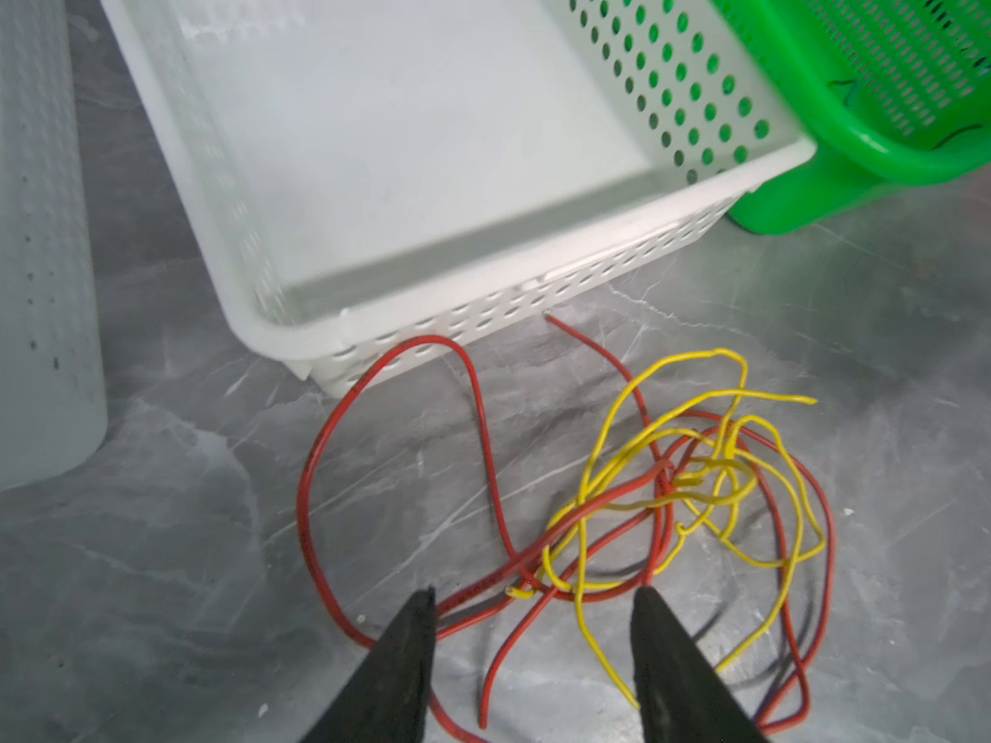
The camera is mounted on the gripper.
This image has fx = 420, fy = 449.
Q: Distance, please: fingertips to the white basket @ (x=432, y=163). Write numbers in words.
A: Nine inches.
